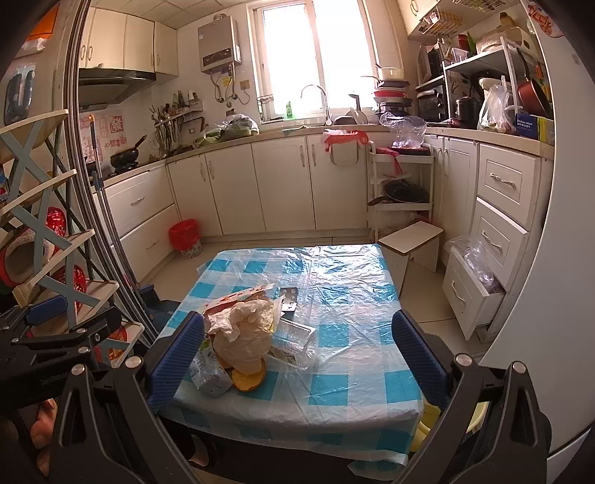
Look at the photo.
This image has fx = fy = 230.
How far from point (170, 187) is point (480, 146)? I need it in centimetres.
About 200.6 centimetres.
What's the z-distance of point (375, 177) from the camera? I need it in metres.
About 1.165 metres.
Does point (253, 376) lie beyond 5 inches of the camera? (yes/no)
Yes.
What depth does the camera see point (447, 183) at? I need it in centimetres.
About 94.8 centimetres.
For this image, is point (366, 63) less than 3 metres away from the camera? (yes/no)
Yes.
